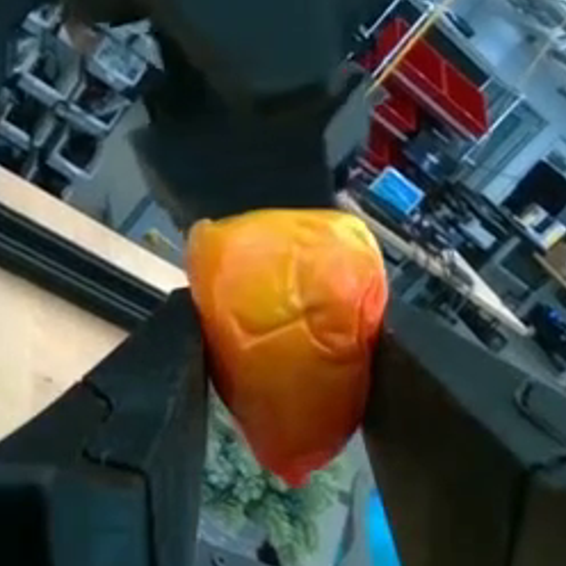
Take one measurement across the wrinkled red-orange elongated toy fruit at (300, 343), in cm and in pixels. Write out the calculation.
Real size ~ 3.3 cm
Endpoints: (274, 212), (325, 465)
Size in the image = sqrt((325 - 274)**2 + (465 - 212)**2) = 258 px
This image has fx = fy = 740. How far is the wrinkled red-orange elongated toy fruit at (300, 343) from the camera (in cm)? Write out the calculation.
Depth = focal length * real size / size in the image = 740 * 3.3 / 258 = 9.5 cm
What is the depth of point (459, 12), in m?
5.561
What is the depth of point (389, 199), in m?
2.832
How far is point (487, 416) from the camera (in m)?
0.065
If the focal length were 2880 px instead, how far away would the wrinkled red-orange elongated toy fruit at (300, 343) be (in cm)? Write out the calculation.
Depth = focal length * real size / size in the image = 2880 * 3.3 / 258 = 36.8 cm
